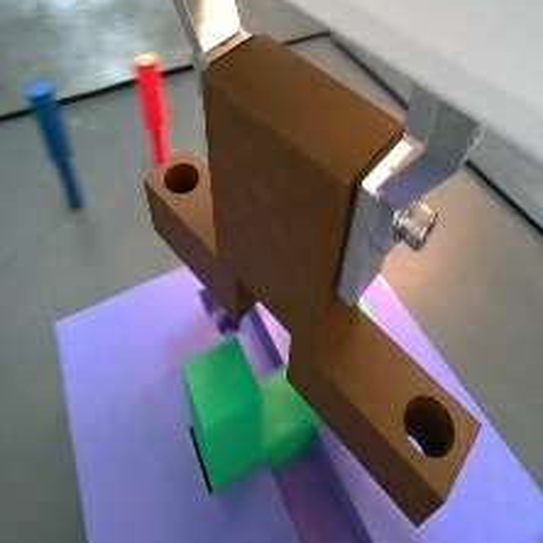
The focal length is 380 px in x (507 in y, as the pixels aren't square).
(1) Does pixel (250, 125) or pixel (226, 377) sit farther from the camera?
Solution: pixel (226, 377)
(2) What's the as-the-crow-flies distance from pixel (350, 377) to pixel (324, 150) in metres?
Solution: 0.079
(3) State how much farther from the camera pixel (350, 377) is than pixel (324, 150). Give it in metres.
Solution: 0.047
(4) From the camera's viewpoint, is pixel (419, 72) closer in than pixel (96, 475)?
Solution: Yes.
(5) how far away is pixel (243, 59) from the camera in this shot
Give it in metres.
Solution: 0.138
